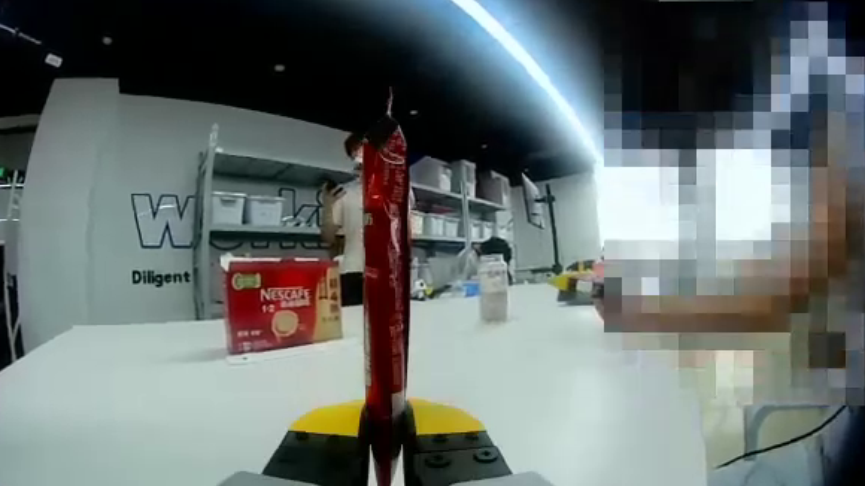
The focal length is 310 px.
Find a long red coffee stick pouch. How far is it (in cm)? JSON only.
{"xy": [385, 179], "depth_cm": 9.3}
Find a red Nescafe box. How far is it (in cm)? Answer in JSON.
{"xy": [282, 301], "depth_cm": 56.5}
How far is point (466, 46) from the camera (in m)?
2.294
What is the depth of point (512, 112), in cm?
342.8
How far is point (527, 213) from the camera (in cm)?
210.8
